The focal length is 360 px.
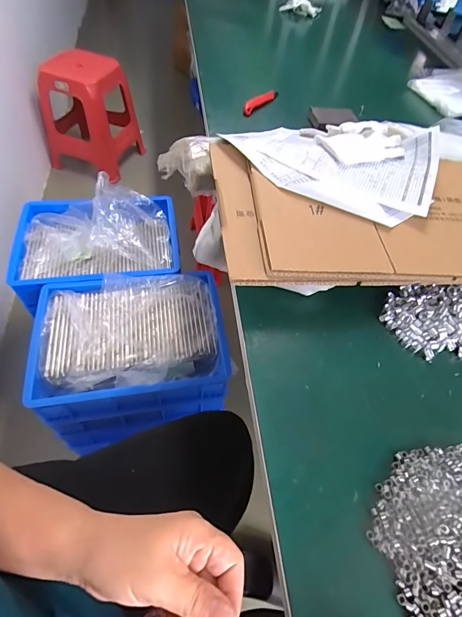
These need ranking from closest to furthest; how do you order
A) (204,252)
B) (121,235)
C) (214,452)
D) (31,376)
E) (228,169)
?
(204,252) → (228,169) → (214,452) → (31,376) → (121,235)

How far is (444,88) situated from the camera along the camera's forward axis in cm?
85.0

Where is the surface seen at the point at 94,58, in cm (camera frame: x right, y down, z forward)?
(-57.5, -105.4, 151.3)

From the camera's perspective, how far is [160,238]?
0.98m

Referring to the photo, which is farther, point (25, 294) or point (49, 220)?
point (49, 220)

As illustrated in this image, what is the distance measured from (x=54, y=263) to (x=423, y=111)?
102.6cm

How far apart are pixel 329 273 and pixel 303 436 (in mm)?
192

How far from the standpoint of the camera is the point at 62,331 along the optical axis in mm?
820

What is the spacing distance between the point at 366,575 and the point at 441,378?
0.24m

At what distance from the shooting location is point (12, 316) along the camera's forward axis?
4.430 ft

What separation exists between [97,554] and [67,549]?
2.6cm

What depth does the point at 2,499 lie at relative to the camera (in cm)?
29.2

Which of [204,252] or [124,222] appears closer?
[204,252]

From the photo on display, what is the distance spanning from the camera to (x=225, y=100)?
3.107 feet

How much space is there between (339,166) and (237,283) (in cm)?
28.2

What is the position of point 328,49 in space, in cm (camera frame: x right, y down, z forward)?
(41.9, -110.4, 149.3)

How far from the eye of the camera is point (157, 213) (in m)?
1.06

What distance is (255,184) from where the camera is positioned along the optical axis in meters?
0.52

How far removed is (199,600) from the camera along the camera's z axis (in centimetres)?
25.4

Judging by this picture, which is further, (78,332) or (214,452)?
(78,332)

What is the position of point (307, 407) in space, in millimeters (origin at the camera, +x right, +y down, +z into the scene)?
(86, 110, 402)

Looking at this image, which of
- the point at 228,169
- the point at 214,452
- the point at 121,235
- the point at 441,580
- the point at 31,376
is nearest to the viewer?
the point at 441,580

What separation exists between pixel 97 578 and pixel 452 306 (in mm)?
495
